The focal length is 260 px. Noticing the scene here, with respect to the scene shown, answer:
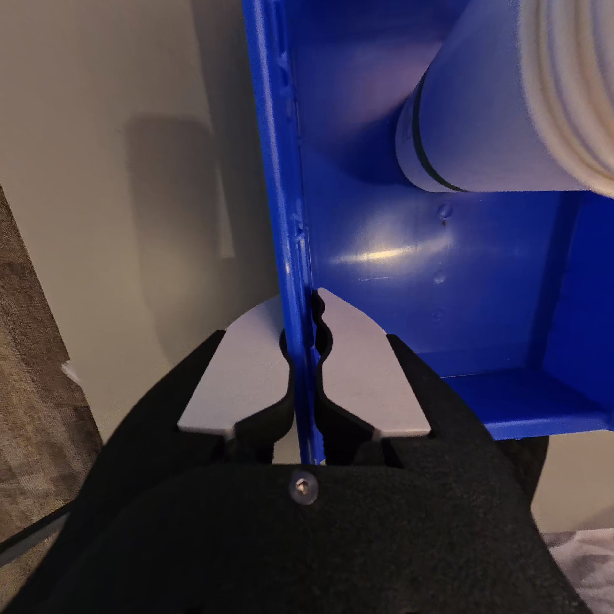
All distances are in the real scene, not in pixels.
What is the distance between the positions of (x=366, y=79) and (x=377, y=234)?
0.085m

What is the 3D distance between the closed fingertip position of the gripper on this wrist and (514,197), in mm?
150

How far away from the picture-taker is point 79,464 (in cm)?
114.5

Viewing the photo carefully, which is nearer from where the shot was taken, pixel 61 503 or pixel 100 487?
pixel 100 487

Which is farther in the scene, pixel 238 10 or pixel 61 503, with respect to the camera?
pixel 61 503

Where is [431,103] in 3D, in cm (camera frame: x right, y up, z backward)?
(5.0, 8.2, -10.4)

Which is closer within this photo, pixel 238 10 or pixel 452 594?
pixel 452 594

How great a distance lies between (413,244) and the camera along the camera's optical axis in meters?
0.173

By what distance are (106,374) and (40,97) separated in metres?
0.178

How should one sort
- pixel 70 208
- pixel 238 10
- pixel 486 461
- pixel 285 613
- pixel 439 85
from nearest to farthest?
1. pixel 285 613
2. pixel 486 461
3. pixel 439 85
4. pixel 238 10
5. pixel 70 208

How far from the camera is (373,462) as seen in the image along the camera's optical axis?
0.056 m

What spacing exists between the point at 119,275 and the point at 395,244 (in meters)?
0.188

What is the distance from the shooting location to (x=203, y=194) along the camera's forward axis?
16.2 cm

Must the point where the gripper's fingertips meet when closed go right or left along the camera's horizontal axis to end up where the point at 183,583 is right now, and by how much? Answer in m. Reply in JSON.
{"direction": "left", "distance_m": 0.018}

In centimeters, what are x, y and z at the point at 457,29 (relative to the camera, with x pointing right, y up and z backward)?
(5.1, 9.4, -8.7)

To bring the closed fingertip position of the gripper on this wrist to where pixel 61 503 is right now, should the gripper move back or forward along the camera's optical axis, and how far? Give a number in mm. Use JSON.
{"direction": "forward", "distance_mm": 1069}

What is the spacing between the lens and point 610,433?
24.1 cm

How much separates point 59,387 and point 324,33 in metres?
1.405

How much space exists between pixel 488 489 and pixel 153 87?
22.1 cm

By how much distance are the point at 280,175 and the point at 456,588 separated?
91mm

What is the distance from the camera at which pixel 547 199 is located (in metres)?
0.167

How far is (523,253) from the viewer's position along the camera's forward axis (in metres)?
0.177

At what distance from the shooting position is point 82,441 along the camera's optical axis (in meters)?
1.106

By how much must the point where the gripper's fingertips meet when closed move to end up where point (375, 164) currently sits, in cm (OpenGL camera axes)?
(4.3, 8.0, -1.3)

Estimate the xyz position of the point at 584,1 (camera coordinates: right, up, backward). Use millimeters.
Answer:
(50, 55, -47)

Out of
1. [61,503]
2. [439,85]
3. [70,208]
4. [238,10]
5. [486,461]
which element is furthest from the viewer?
[61,503]

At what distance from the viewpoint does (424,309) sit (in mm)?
188
